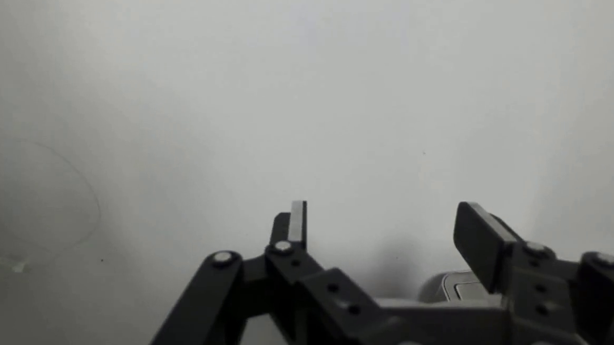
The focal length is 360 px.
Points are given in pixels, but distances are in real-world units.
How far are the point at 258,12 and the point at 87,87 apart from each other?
0.11 metres

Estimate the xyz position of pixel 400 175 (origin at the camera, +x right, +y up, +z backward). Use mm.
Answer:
(65, -2, -249)

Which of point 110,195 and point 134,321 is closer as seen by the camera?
point 110,195

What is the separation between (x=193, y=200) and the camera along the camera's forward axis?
0.854ft

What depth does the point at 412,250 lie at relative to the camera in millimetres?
285

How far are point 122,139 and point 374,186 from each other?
0.17 m

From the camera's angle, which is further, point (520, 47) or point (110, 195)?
point (110, 195)

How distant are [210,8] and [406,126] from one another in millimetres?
134

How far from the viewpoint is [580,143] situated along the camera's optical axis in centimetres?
23.6

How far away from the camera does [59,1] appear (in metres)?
0.19

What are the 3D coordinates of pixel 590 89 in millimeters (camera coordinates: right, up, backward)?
(172, 50, -217)

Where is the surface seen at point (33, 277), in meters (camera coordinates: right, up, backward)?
(-0.226, -0.087, -0.300)

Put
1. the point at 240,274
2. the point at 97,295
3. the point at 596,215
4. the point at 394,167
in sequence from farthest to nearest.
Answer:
1. the point at 97,295
2. the point at 596,215
3. the point at 394,167
4. the point at 240,274

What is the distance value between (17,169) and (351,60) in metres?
0.23

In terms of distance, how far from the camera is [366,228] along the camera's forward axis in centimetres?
27.4

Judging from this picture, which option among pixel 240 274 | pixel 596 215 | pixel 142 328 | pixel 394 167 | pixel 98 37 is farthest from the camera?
pixel 142 328

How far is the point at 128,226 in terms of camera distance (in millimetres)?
272

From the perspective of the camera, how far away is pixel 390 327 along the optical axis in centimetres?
7.7

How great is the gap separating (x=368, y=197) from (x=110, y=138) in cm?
17.7

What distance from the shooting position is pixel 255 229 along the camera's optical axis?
10.81 inches

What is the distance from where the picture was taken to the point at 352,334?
0.07 metres

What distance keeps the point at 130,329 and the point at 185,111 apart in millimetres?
235

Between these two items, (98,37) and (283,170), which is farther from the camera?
(283,170)
